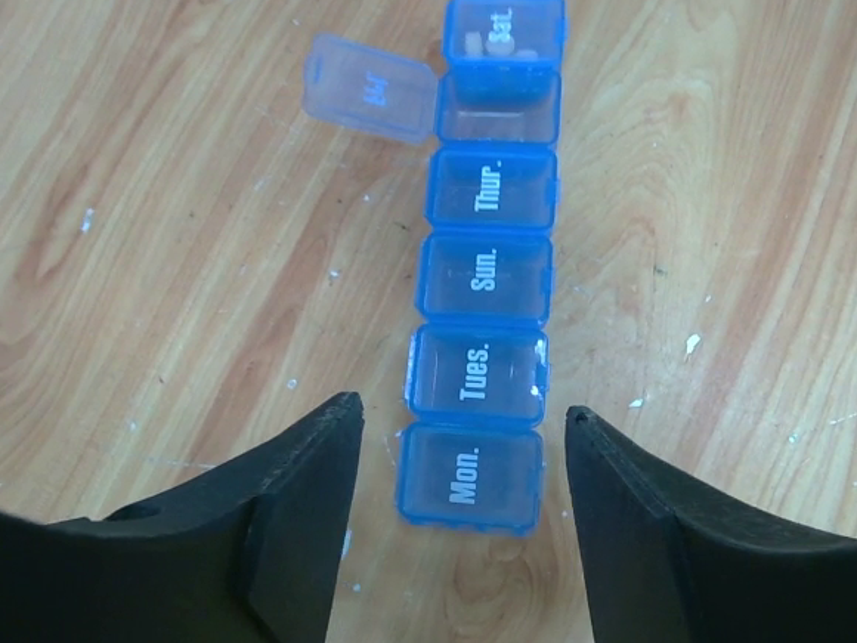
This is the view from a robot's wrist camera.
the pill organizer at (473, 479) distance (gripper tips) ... 2 cm
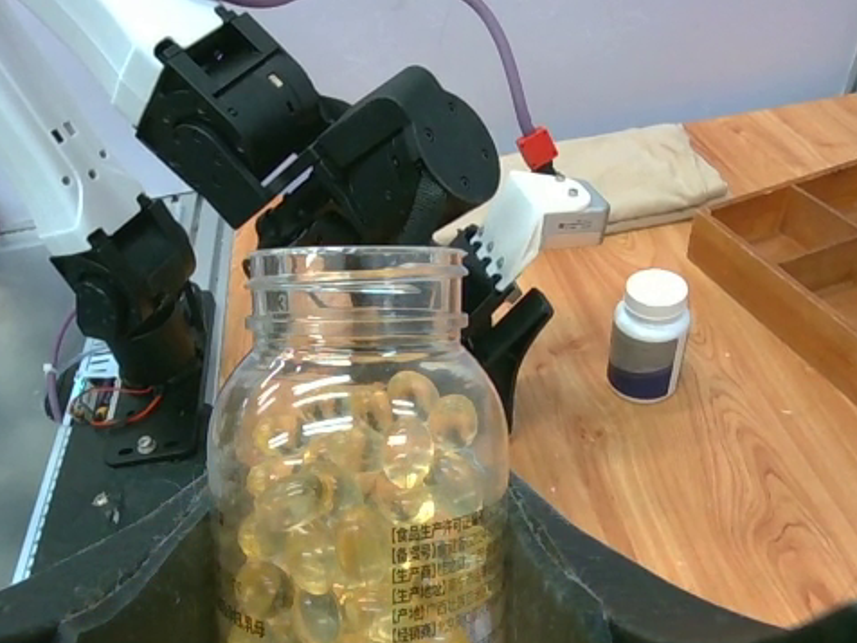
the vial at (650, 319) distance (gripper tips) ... 36 cm
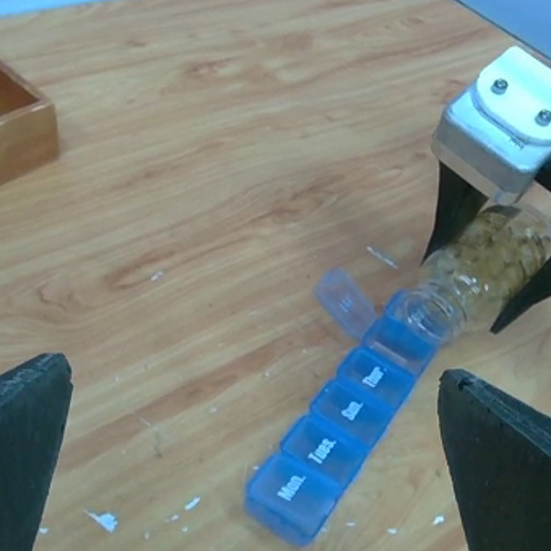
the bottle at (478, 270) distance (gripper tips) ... 23 cm
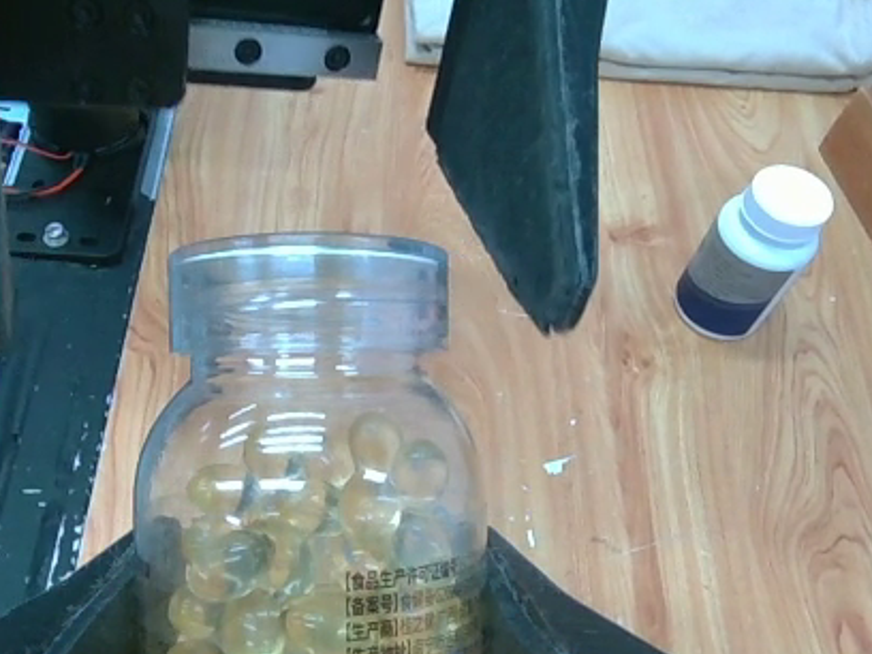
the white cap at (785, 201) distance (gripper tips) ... 34 cm
